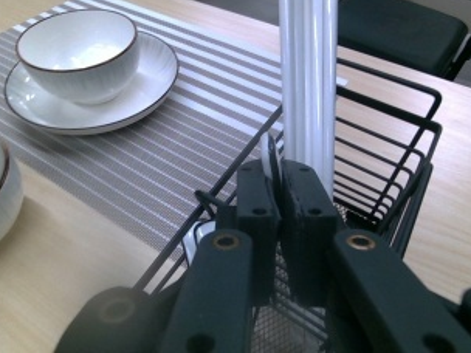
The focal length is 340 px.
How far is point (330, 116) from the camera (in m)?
0.19
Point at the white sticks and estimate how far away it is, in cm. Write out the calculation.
Pixel: (309, 75)
Edge pixels: (282, 89), (335, 89)
Span in pixels = 335 - 282 = 53 px
Actual span ≈ 2.9 cm
Distance from the camera = focal length * actual span / span in pixels = 340 * 2.9 / 53 = 18.6 cm
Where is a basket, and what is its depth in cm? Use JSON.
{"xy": [394, 127], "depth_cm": 37.1}
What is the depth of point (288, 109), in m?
0.19
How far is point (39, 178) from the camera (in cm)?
31.3
